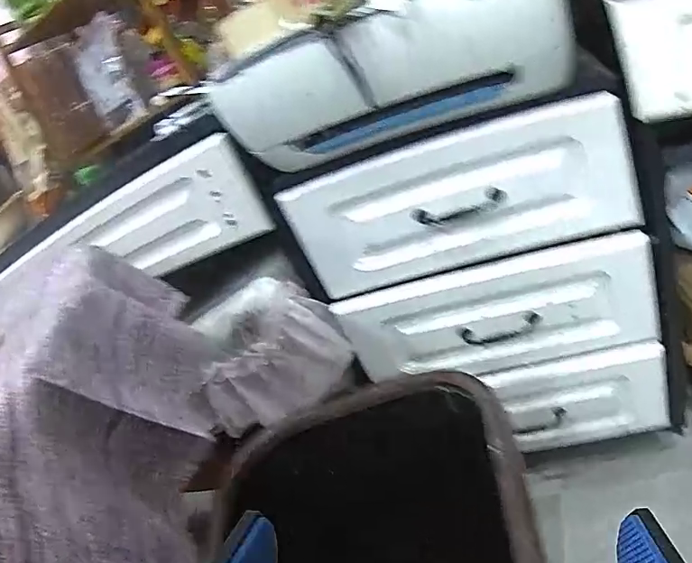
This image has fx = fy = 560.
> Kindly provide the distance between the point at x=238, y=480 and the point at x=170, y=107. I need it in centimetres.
69.1
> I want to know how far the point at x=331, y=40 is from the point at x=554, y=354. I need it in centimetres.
50.5
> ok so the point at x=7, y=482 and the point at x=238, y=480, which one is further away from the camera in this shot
point at x=238, y=480
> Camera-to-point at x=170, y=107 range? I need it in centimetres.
87.1
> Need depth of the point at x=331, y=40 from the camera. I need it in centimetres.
54.1
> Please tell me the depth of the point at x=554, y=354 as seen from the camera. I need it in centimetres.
73.0
